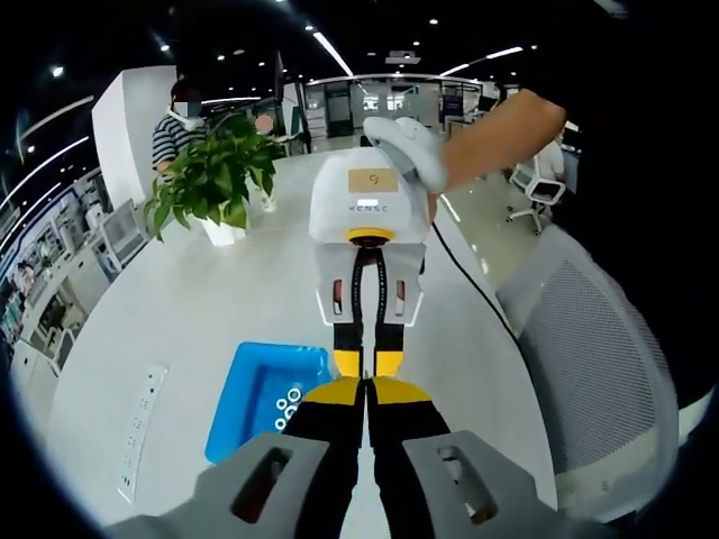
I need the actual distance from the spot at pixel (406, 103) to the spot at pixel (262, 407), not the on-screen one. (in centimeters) 627.8
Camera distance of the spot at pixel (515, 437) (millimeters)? 185
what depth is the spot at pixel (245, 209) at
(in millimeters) 499
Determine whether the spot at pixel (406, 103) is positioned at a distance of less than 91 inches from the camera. no
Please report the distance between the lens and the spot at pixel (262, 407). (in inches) 9.7
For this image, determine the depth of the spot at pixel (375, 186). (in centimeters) 11.3
